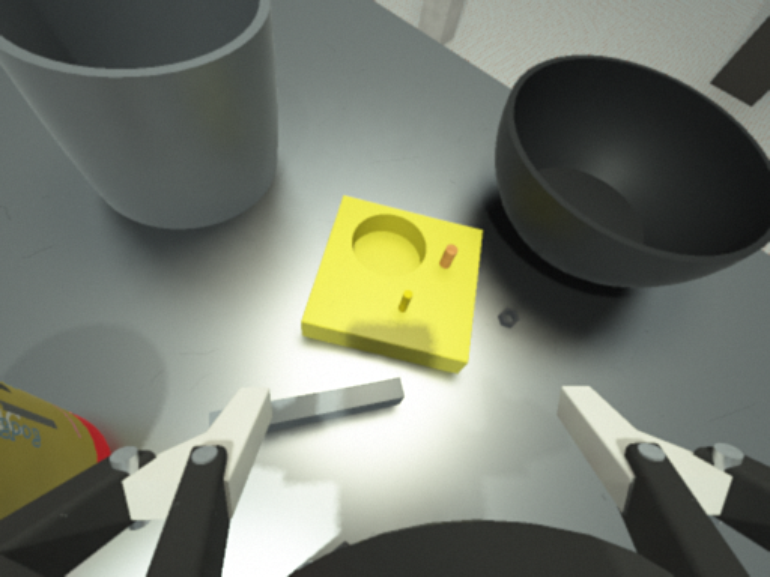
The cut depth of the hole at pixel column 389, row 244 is 0.016m.
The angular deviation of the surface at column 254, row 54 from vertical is 0 degrees.
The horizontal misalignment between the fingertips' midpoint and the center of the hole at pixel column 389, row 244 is 0.105m.
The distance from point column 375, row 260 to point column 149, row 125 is 0.125m.
